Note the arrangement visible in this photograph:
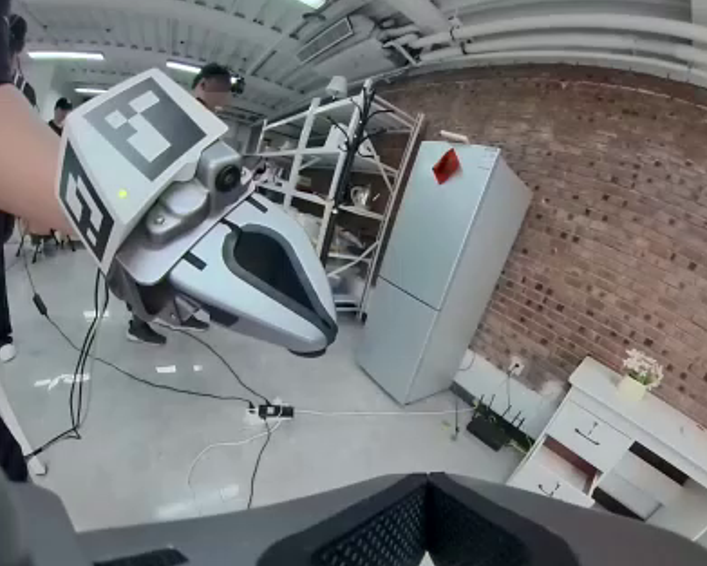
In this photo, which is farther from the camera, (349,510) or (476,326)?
(476,326)

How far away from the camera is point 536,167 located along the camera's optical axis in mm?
1531

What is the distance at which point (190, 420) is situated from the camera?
46.59 inches

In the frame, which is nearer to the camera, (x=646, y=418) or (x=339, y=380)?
(x=646, y=418)

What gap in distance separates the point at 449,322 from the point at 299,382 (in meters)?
0.979

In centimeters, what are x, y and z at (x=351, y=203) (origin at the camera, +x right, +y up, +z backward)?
(-3.1, 75.1, -266.4)

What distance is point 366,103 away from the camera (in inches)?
65.38

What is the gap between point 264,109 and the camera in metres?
6.085

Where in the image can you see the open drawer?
(552, 469)

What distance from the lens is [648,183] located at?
0.953 metres

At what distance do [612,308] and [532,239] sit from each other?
662mm

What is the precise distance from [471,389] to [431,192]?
1.367m

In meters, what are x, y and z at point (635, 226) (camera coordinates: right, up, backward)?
(1.467, 0.400, -1.005)

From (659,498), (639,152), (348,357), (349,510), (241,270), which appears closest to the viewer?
(349,510)

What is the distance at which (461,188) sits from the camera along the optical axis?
1.298m

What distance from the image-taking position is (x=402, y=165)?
2478 mm

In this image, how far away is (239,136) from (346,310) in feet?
20.839

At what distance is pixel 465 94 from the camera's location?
206.2 cm
